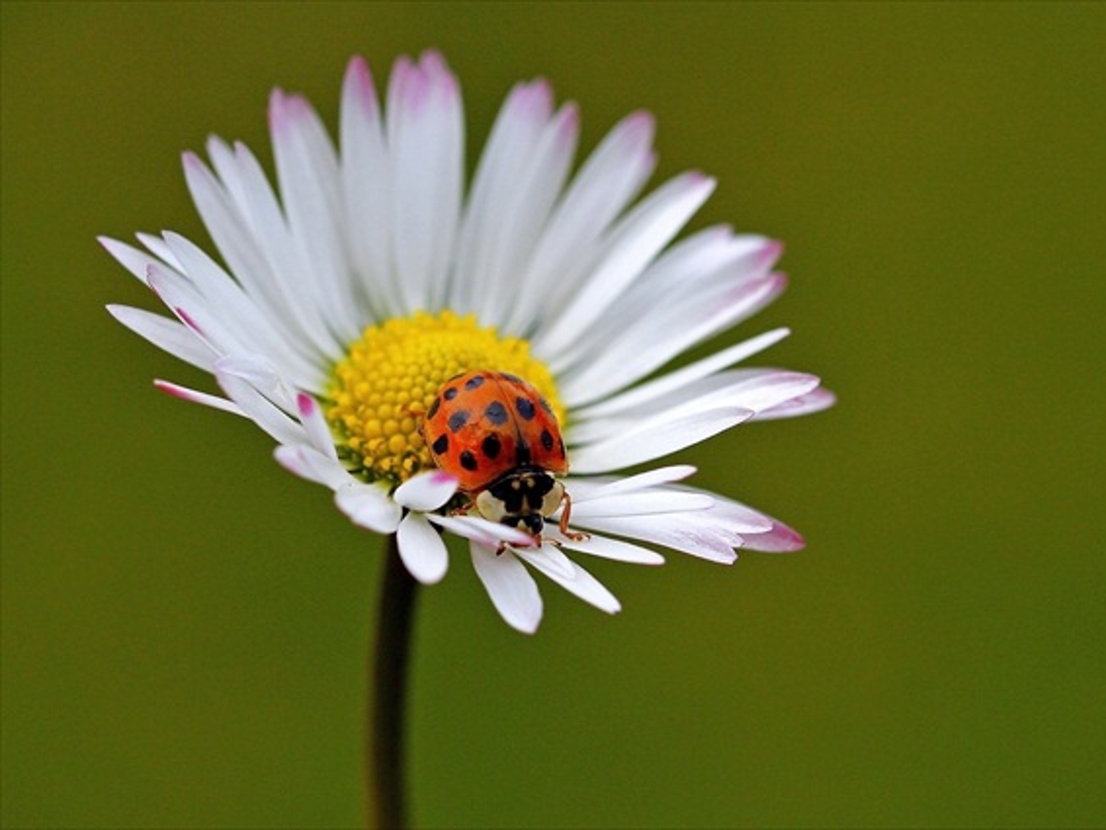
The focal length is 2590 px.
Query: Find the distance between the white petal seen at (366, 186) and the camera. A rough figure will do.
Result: 4 in
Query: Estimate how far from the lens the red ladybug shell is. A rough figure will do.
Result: 3 in
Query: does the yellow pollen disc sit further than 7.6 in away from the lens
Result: no
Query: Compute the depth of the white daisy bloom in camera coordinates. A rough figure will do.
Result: 4 in
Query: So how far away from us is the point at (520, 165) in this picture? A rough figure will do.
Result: 4 in
